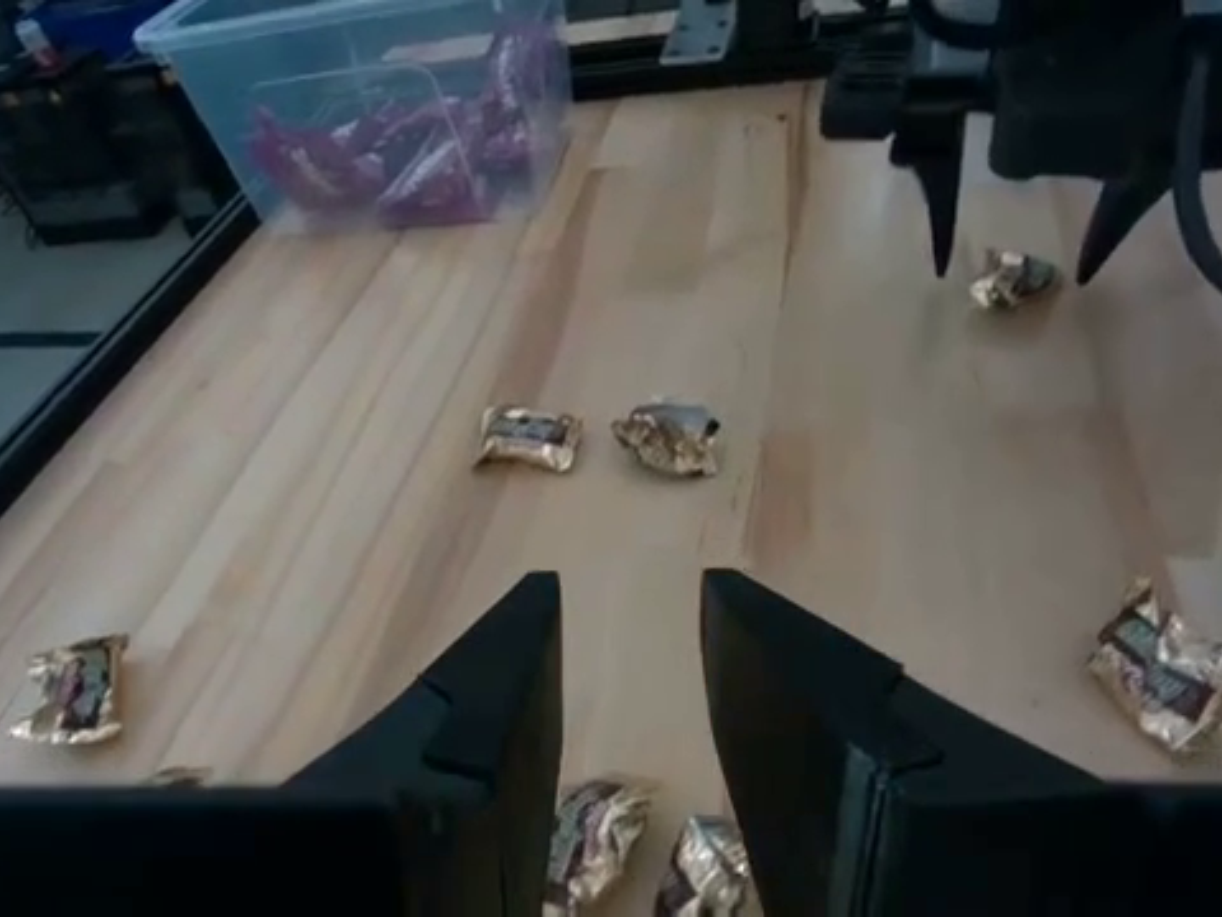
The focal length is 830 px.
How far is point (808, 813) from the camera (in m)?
0.071
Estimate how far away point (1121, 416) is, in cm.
32.9
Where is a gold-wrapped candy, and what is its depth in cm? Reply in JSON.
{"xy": [668, 431], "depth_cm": 35.3}
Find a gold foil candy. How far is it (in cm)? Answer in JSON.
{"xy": [72, 671], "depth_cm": 32.0}
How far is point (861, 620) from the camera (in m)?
0.290
